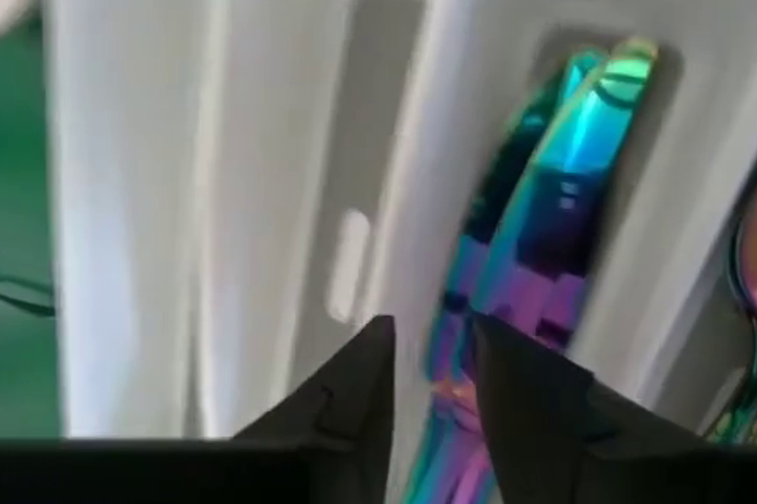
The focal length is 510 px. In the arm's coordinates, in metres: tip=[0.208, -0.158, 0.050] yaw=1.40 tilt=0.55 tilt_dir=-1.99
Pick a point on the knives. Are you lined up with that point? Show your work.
Knives: at (550, 228)
Going straight down, the gripper lands at: (482, 295)
Gap right in the picture ≈ 0.014 m
Gap up in the picture ≈ 0.019 m
Picture right, in the arm's axes = (cos(yaw), sin(yaw)) = (cos(1.40), sin(1.40)) = (0.170, 0.985)
Picture up, in the arm's axes = (-sin(yaw), cos(yaw)) = (-0.985, 0.170)
Move = gap right × picture right + gap up × picture up = 0.014 × (0.170, 0.985) + 0.019 × (-0.985, 0.170) = (-0.016, 0.017) m
New position = tip + move = (0.208, -0.158) + (-0.016, 0.017) = (0.192, -0.141) m
Length of the move = √((-0.016)² + 0.017²) = 0.023 m
Lined up (within 0.02 m)? 0.023 ≥ 0.02, so no
